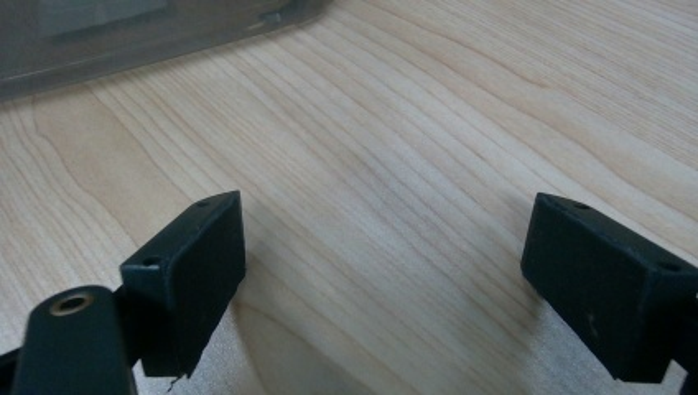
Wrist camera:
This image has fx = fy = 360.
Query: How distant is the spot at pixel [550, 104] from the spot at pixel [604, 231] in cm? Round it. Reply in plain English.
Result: The 3D distance between the spot at pixel [604, 231] and the spot at pixel [550, 104] comes to 8 cm.
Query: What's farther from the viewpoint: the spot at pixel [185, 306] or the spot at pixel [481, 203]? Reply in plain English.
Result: Of the spot at pixel [185, 306] and the spot at pixel [481, 203], the one farther from the camera is the spot at pixel [481, 203].
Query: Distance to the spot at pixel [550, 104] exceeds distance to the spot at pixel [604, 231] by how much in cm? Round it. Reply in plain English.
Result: The front-to-back separation from the spot at pixel [604, 231] back to the spot at pixel [550, 104] is 6 cm.
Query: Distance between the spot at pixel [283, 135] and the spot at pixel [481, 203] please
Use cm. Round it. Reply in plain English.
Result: Measured in 3D, the distance from the spot at pixel [283, 135] to the spot at pixel [481, 203] is 7 cm.
